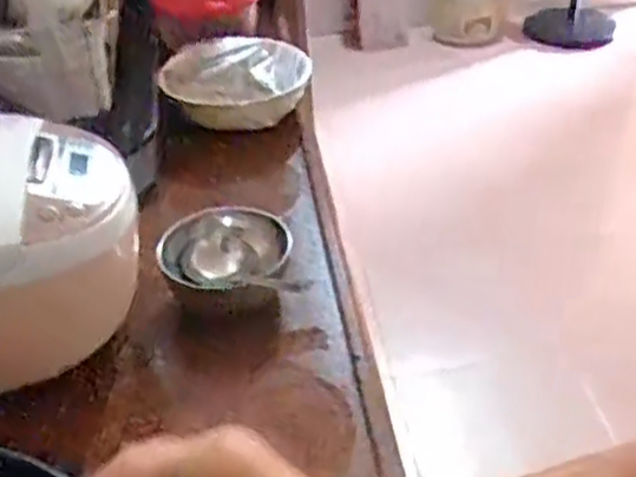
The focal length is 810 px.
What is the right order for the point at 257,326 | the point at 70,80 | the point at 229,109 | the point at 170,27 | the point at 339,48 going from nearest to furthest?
the point at 257,326 → the point at 70,80 → the point at 229,109 → the point at 170,27 → the point at 339,48

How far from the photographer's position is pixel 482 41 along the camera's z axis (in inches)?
97.68

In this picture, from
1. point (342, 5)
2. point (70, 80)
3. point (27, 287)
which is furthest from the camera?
point (342, 5)

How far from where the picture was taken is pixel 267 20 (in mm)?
1208

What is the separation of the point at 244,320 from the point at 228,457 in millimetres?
390

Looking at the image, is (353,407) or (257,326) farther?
(257,326)

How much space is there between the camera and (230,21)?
1.219 meters

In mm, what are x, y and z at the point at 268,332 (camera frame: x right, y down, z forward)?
(-45, 84, 730)

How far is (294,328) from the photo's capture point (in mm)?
731

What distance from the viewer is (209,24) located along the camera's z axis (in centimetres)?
122.2

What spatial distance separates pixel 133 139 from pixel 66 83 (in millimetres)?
144

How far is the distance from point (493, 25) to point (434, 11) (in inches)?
8.06

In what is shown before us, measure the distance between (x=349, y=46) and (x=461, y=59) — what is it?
392mm

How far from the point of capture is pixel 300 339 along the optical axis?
724mm

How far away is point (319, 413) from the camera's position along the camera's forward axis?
26.27 inches

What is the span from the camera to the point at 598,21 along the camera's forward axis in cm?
191.5

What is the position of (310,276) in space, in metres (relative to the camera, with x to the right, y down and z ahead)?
(-0.007, 0.036, 0.772)

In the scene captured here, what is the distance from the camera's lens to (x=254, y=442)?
1.205ft

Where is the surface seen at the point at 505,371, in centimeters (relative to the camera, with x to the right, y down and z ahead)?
(48.7, 34.5, 211.5)

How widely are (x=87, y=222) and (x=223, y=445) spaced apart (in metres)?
0.306

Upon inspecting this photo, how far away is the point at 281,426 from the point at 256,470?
0.318m

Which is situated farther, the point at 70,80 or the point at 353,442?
the point at 70,80
